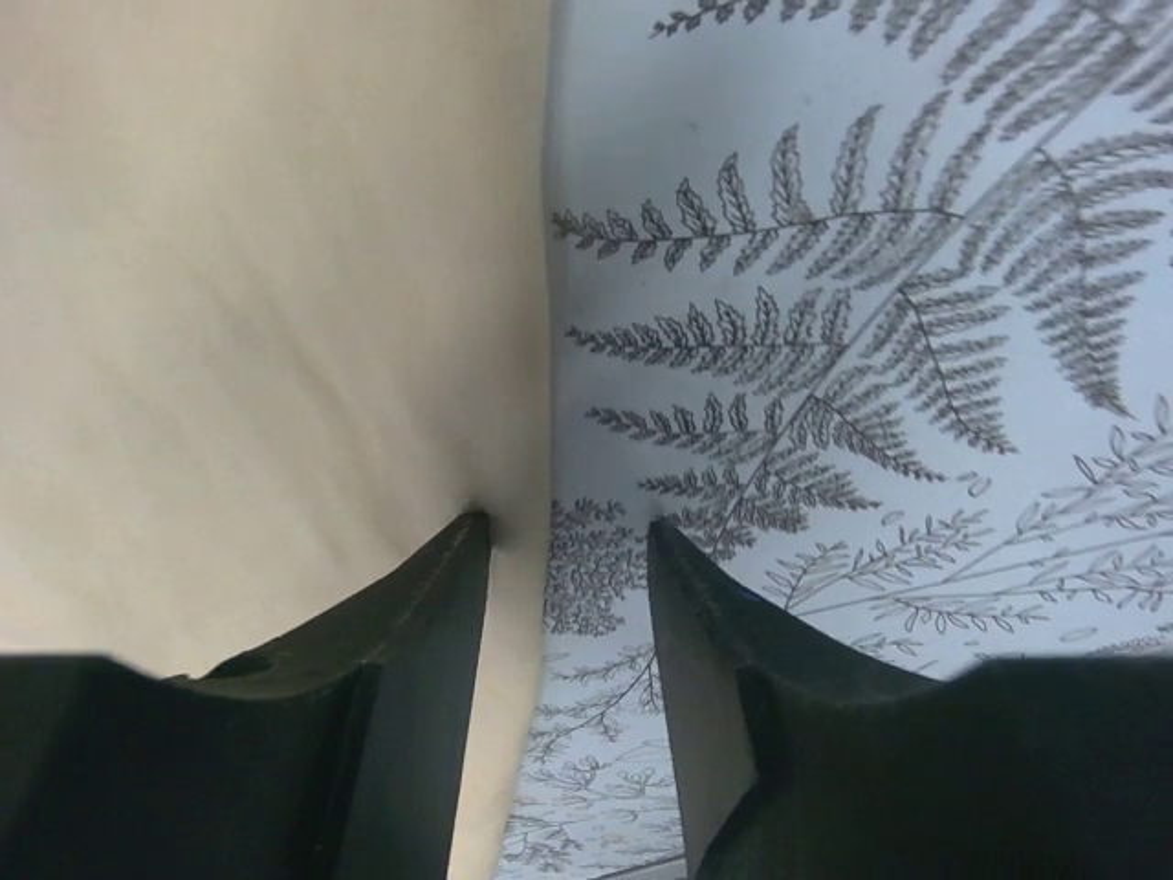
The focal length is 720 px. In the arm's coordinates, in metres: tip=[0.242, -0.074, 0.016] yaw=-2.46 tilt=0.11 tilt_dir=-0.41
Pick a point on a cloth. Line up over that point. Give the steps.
Cloth: at (275, 356)
Where the gripper would land: (566, 522)
Offset right in the picture ≈ -0.049 m
Offset up in the picture ≈ 0.043 m
Picture right, in the arm's axes = (cos(yaw), sin(yaw)) = (cos(-2.46), sin(-2.46)) = (-0.777, -0.630)
Picture up, in the arm's axes = (-sin(yaw), cos(yaw)) = (0.630, -0.777)
Move = offset right × picture right + offset up × picture up = -0.049 × (-0.777, -0.630) + 0.043 × (0.630, -0.777) = (0.065, -0.003) m
Goal = tip + move = (0.242, -0.074) + (0.065, -0.003) = (0.307, -0.077) m
Length of the move = √(0.065² + (-0.003)²) = 0.065 m
Lined up before moving (within 0.02 m)? 0.065 ≥ 0.02, so no
